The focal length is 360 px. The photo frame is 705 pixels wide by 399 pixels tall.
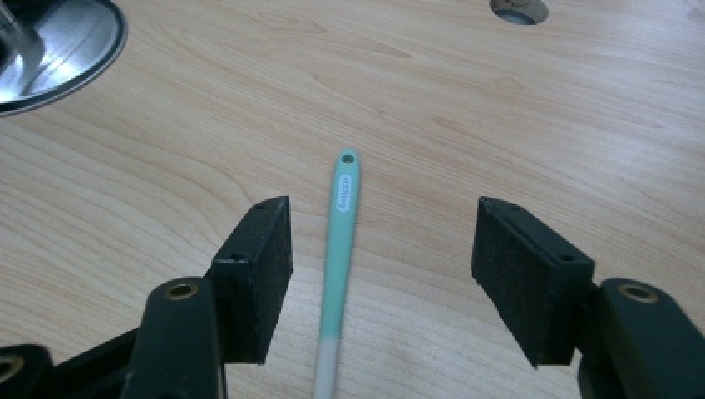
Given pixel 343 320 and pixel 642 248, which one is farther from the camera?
pixel 642 248

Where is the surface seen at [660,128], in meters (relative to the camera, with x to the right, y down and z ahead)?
(0.206, -0.047, 0.238)

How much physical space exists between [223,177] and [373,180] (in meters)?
0.09

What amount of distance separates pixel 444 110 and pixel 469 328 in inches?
5.55

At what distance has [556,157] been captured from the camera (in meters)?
0.22

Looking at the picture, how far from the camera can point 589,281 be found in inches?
2.73

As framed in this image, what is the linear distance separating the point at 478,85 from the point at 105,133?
0.820ft

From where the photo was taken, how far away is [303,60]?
265 millimetres

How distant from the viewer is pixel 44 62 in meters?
0.25

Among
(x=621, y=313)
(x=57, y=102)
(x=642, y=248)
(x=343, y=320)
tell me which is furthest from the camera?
(x=57, y=102)

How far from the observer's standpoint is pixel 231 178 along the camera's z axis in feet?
0.69

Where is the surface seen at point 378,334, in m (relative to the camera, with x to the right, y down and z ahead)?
(0.012, 0.063, 0.167)

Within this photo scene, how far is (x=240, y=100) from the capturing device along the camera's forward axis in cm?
24.3

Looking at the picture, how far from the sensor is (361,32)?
28.4 cm

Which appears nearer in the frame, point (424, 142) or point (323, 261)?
point (323, 261)

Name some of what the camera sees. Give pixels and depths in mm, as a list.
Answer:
- mint handle [345,225]: 189 mm

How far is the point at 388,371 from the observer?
0.16m

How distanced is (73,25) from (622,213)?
39.7cm
